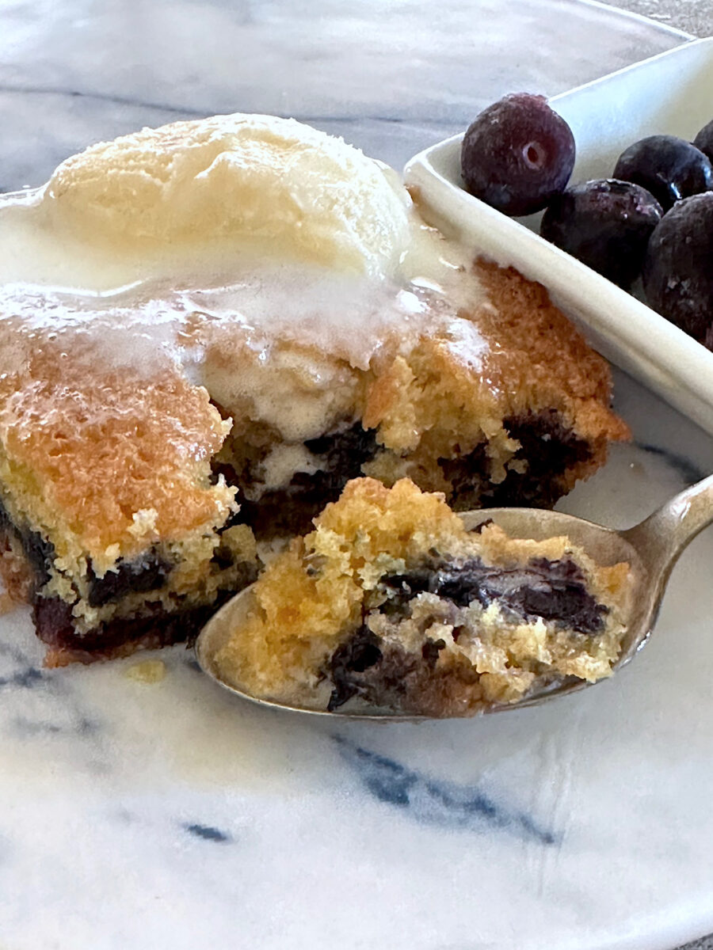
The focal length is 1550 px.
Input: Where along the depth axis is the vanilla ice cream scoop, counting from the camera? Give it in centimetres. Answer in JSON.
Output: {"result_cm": 23.9}
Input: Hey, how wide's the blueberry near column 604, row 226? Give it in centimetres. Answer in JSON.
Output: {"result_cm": 1.7}
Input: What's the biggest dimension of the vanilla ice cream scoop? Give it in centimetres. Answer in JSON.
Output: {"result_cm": 5.6}
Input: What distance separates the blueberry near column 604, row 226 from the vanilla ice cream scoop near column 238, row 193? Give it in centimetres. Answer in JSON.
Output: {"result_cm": 5.8}
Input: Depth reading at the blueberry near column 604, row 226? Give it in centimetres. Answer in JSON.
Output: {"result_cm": 24.5}
